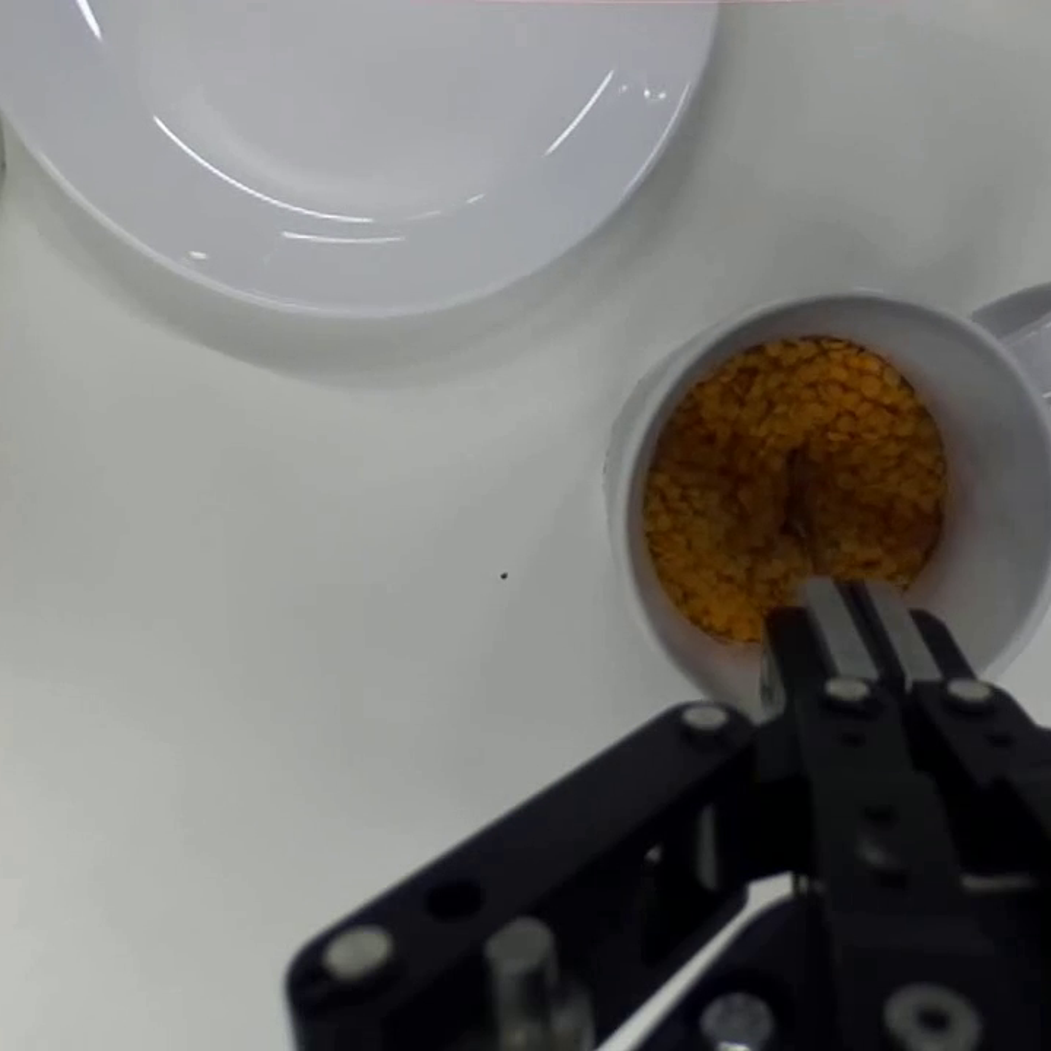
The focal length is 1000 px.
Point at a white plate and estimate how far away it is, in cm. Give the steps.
Position in the image: (352, 155)
Opposite edges: (40, 158), (654, 158)
Apparent size = 654 - 40 = 614 px
Physical size ≈ 15.4 cm
Distance from the camera = focal length * physical size / apparent size = 1000 * 15.4 / 614 = 25.1 cm
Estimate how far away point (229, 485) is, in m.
0.277
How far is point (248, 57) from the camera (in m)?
0.259
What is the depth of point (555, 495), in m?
0.283
